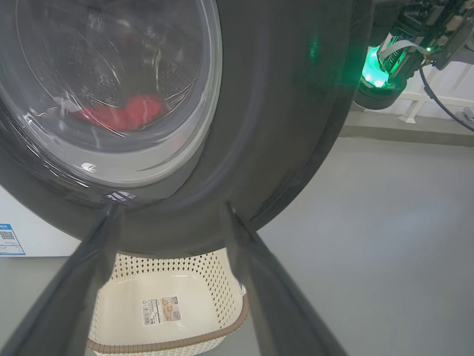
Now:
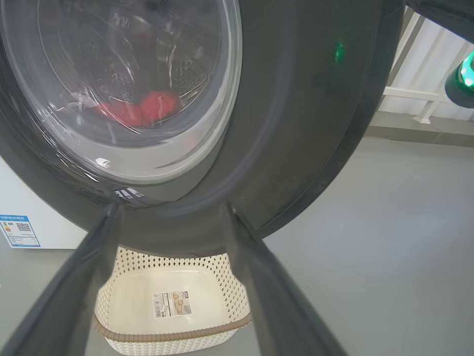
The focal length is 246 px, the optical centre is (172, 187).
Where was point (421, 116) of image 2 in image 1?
[406, 116]
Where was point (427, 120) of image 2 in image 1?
[412, 120]
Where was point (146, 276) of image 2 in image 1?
[134, 282]
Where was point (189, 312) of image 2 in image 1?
[179, 319]
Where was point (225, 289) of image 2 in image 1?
[214, 293]
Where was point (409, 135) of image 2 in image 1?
[395, 134]
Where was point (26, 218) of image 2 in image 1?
[9, 226]
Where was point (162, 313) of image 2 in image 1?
[151, 320]
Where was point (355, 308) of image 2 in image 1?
[344, 309]
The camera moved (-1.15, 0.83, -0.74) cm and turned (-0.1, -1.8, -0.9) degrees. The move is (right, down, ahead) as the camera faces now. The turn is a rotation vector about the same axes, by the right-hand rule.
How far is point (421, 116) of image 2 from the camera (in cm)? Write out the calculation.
In image 1: (406, 116)
Lens distortion: too large to triangulate
Depth by eye ≈ 134.0 cm
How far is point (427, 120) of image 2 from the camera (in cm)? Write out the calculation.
In image 1: (412, 120)
Lens distortion: too large to triangulate
Depth by eye ≈ 132.8 cm
